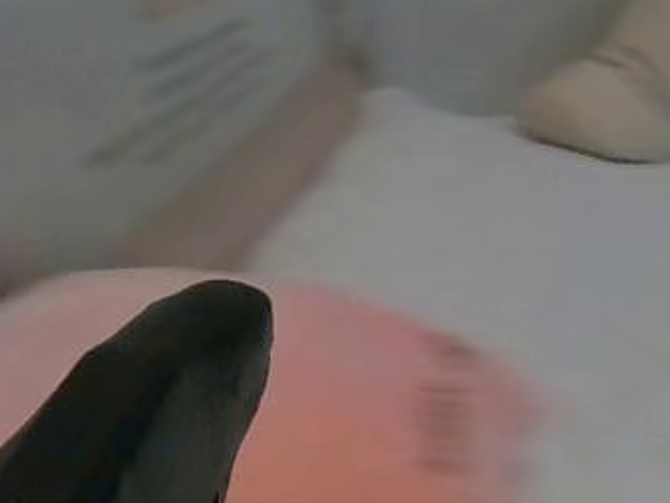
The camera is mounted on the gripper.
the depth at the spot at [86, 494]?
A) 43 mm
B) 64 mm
B
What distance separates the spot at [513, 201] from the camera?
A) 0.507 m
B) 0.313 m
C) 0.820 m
C
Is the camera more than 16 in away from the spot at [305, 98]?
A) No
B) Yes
B
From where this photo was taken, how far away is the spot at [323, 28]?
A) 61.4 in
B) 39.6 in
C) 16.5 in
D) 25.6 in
B
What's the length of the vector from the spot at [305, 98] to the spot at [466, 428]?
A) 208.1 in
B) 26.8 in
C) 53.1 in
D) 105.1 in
B
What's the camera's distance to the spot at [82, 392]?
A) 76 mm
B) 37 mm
A
